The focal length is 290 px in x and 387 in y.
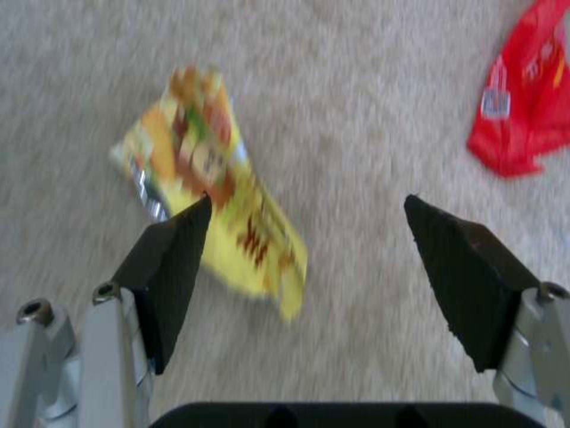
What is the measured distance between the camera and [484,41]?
0.232 meters

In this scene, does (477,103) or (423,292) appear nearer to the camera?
(423,292)

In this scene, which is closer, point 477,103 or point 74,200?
point 74,200

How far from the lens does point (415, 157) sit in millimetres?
191

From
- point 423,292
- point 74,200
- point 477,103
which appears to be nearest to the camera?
point 74,200

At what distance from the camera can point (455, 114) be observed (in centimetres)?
20.9

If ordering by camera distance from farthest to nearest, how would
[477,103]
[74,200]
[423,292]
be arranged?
[477,103] → [423,292] → [74,200]

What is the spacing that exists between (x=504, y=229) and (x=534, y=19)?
0.134 meters

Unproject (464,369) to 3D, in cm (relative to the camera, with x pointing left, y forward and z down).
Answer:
(-11.6, 18.2, 7.6)

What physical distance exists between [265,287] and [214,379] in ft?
0.132

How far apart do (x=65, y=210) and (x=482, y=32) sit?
304mm

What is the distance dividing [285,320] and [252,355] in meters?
0.021

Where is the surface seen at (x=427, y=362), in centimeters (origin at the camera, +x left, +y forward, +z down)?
(-8.7, 17.3, 6.9)

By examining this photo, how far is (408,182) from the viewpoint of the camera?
18.6cm

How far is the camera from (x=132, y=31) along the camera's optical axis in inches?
5.69

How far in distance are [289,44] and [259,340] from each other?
5.07 inches

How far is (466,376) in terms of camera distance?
18.2cm

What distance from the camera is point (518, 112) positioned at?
217mm

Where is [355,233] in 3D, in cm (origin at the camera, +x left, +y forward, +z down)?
(-4.1, 16.8, 0.9)

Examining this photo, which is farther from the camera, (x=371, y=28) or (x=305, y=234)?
(x=371, y=28)

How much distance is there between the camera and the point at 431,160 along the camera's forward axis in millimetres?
195

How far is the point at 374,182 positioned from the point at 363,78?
53 mm

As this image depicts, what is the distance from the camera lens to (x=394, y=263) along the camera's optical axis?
6.87 inches
